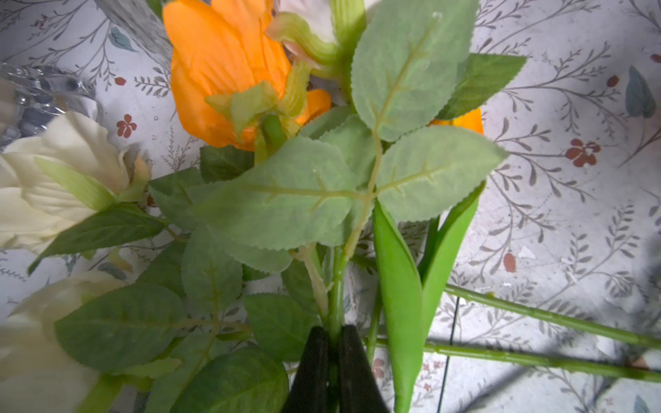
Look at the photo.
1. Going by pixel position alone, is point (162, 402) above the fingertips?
Nope
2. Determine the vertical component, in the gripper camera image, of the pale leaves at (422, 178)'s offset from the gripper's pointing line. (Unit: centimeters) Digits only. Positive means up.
5.6
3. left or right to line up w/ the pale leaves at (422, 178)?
right
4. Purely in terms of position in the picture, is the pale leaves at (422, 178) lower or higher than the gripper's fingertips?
Higher
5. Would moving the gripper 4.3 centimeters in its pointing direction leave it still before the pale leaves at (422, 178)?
Nope
